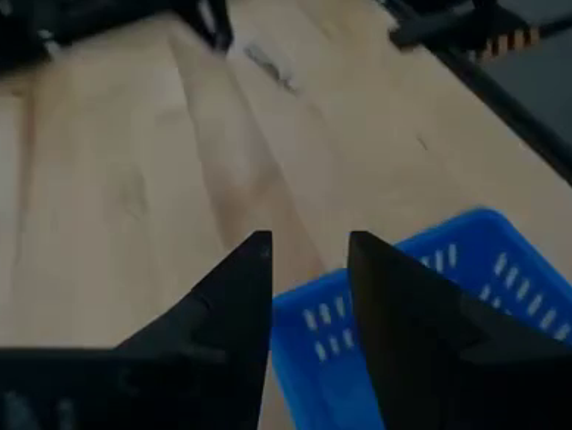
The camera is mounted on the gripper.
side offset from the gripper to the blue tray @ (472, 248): Right: 0.077m.
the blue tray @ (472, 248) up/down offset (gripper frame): Down: 0.048m.
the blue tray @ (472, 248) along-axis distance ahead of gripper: 0.090m.
